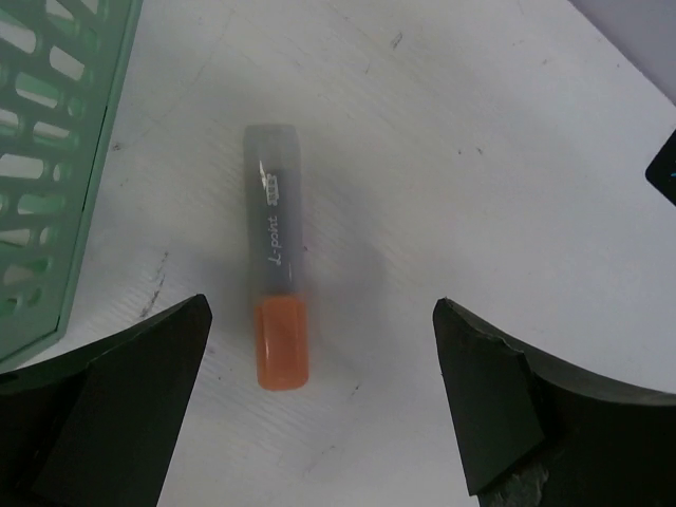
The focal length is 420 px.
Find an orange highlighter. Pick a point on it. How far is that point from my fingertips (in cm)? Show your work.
Where the fingertips would meet: pixel (320, 305), depth ~ 14.9 cm
Orange highlighter: pixel (270, 145), depth ~ 18.0 cm
Forward = object depth - fingertip depth = 18.0 - 14.9 = 3.1 cm
Right of the fingertips ~ -2.3 cm
Down from the fingertips ~ -6.6 cm
Distance = sqrt(forward**2 + right**2 + down**2) = sqrt(3.1**2 + (-2.3)**2 + (-6.6)**2) = 7.6 cm
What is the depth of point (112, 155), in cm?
17.3
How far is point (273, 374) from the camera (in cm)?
18.0
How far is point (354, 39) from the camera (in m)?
0.179
